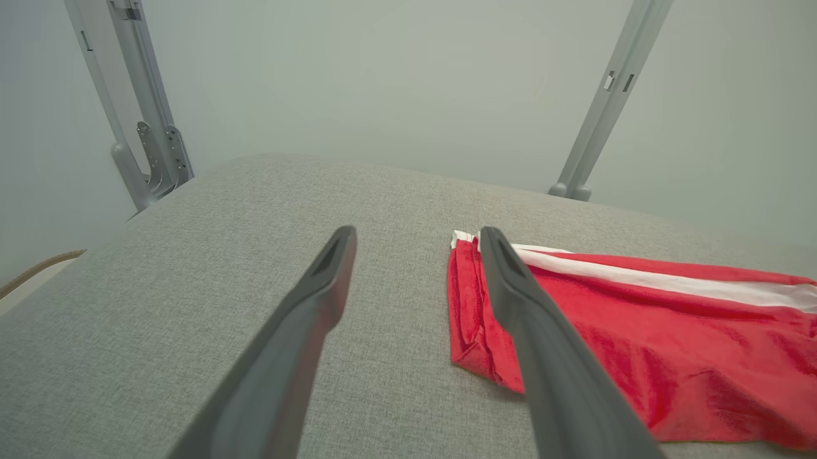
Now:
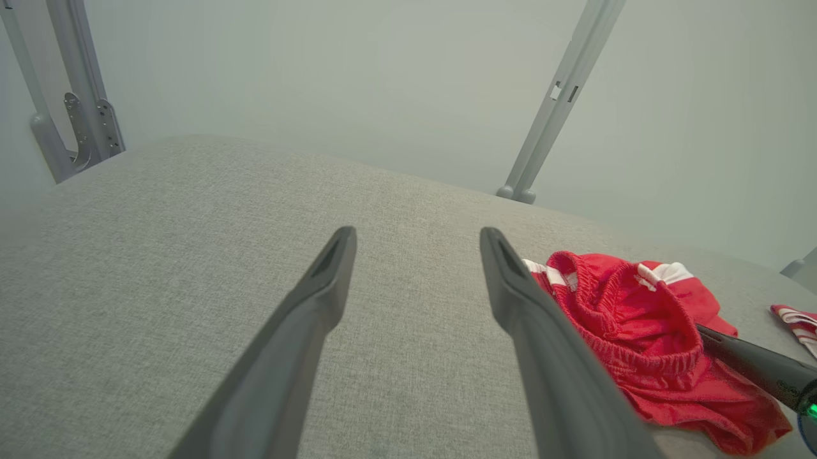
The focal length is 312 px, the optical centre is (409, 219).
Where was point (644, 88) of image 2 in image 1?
[709, 72]
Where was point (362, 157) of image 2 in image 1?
[410, 164]
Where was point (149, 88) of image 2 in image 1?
[210, 113]
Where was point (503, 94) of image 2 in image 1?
[553, 90]
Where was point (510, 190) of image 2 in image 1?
[564, 187]
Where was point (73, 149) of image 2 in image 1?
[147, 173]
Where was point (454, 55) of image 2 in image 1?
[501, 55]
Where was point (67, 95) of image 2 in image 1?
[140, 124]
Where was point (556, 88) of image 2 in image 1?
[610, 78]
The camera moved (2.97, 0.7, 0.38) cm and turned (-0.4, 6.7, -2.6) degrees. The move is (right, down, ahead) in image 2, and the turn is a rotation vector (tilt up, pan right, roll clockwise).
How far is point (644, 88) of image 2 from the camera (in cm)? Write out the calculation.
Match in image 1: (709, 72)
Lens distortion: too large to triangulate
Estimated depth ≈ 58.3 cm
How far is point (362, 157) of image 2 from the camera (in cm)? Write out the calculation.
Match in image 1: (410, 164)
Lens distortion: small
With the camera's turn undone = (410, 164) rotated by (0.4, -6.7, 2.6) degrees = (376, 161)
Parallax in x = 376 - 362 = 14 px
Pixels from centre = 376 - 409 = -33 px
Depth = (focal length * move right - pixels from centre * move ahead) / parallax = (312 * 2.97 - (-33) * 0.38) / 14 = (926.64 - (-12.54)) / 14 = 939.18 / 14 = 67.1 cm
